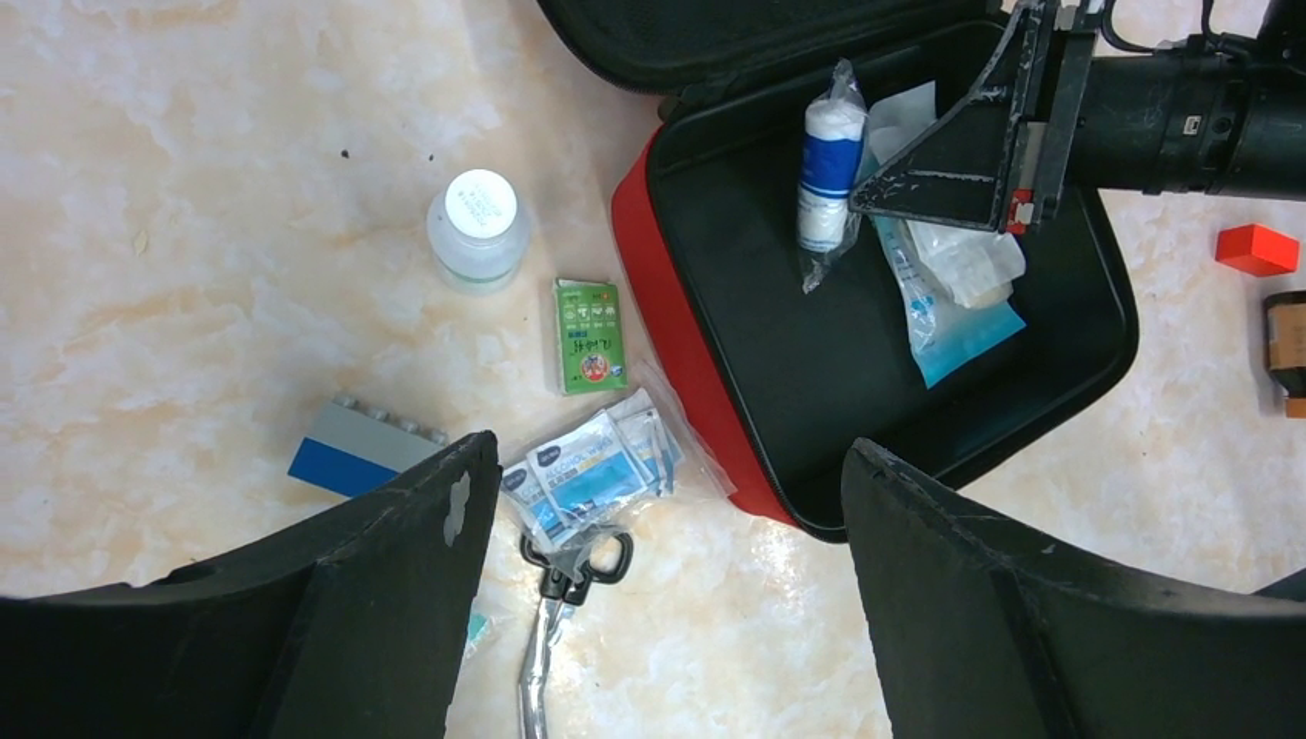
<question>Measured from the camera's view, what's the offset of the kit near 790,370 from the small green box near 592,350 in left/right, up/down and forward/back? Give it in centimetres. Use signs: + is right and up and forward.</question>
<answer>(11.6, -1.1, 4.4)</answer>
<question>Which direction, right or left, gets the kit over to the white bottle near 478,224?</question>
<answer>left</answer>
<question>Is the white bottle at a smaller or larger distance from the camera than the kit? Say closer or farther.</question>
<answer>closer</answer>
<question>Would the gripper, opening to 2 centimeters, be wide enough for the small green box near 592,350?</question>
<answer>Nope.</answer>
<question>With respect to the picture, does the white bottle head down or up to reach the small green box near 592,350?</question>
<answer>down</answer>
